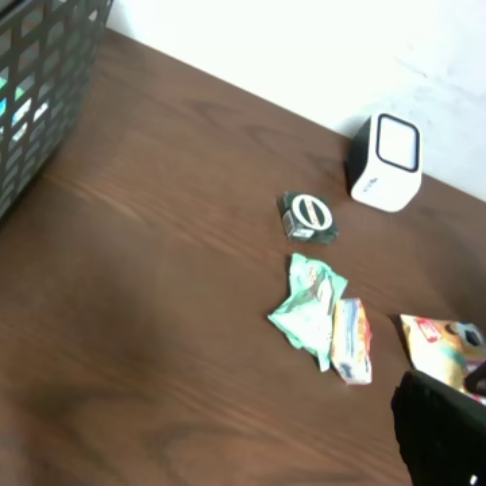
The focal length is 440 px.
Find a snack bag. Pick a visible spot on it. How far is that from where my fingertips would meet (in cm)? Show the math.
Where the fingertips would meet: pixel (174, 399), depth ≈ 9.5 cm
Snack bag: pixel (351, 336), depth ≈ 45.0 cm
Forward = object depth − fingertip depth = 45.0 − 9.5 = 35.5 cm
Right of the fingertips ≈ 17.8 cm
Down from the fingertips ≈ 6.2 cm
Straight-line distance = √(forward² + right² + down²) = √(35.5² + 17.8² + 6.2²) = 40.2 cm
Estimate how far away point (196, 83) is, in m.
0.68
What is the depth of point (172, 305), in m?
0.44
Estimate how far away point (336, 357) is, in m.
0.45
